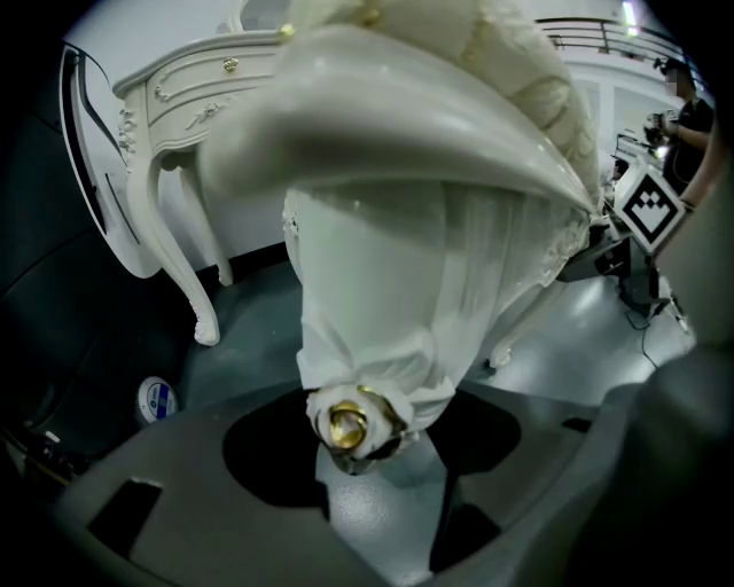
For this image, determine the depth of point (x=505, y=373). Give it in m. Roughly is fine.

0.34

